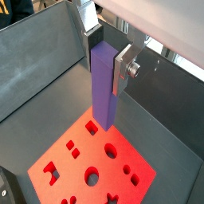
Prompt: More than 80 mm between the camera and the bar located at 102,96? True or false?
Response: true

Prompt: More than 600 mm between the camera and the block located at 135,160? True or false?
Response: false

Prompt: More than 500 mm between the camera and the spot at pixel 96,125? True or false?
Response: false

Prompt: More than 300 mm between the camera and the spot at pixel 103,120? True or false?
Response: false

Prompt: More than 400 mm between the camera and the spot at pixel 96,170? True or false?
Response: false

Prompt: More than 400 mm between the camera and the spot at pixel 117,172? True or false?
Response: false

